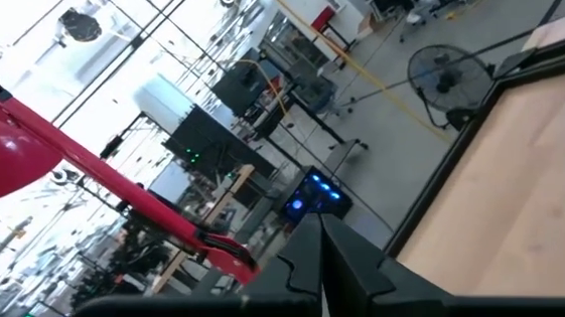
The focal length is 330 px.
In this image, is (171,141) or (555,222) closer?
(555,222)

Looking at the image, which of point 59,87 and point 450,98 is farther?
point 59,87

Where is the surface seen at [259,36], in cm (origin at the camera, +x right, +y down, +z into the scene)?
(-30.1, -158.3, 429.2)

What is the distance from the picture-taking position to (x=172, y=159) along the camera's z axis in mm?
3377

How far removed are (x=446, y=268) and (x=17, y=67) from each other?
4118 millimetres

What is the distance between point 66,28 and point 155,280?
2789 mm

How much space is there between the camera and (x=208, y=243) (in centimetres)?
28.7

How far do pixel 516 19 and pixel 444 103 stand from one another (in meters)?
1.283

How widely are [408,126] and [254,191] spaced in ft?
5.173

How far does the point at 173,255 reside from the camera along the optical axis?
2.723 meters

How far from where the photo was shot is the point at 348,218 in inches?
105.51

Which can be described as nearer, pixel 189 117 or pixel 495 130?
pixel 495 130

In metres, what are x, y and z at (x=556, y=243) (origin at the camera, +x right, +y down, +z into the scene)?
(0.306, 0.095, 0.353)

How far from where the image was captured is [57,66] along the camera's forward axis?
3.485 metres

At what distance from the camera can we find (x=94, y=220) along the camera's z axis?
3.837 meters

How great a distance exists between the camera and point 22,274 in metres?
3.745

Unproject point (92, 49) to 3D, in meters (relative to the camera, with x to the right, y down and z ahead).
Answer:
(-2.063, -1.177, 3.572)

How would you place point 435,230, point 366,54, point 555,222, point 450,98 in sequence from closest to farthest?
point 555,222, point 435,230, point 450,98, point 366,54

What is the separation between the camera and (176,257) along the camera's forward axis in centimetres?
261.4

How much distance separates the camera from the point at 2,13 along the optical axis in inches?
117.33

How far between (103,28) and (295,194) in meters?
2.828

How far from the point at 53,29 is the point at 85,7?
400 mm

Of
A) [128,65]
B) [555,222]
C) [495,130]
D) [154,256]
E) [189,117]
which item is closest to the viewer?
[555,222]
